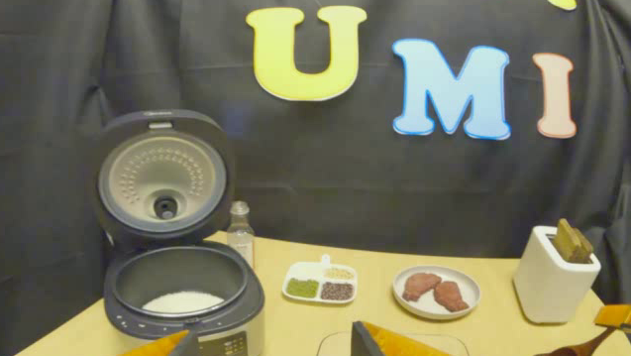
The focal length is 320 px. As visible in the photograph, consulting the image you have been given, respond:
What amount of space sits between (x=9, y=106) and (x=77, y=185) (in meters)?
0.380

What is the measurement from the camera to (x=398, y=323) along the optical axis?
0.588 meters

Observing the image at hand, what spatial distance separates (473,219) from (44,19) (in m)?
1.585

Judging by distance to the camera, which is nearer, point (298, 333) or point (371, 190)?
point (298, 333)

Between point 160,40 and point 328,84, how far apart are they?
0.589 m

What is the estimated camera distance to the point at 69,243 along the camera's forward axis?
77.1cm

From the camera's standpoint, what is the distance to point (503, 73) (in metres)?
0.828

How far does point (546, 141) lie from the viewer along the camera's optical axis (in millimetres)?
867

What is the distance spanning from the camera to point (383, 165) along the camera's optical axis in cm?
93.2

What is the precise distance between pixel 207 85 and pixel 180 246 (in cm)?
60.6

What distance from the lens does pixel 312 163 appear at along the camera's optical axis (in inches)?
37.22

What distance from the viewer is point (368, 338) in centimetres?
12.3

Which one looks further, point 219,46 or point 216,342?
point 219,46

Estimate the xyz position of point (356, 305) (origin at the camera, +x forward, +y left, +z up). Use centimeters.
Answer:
(65.3, -9.8, -32.2)

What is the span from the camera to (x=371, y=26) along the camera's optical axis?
0.833 metres

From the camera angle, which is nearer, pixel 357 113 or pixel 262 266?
pixel 262 266

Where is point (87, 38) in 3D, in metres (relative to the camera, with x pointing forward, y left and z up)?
(0.771, 0.756, 0.554)
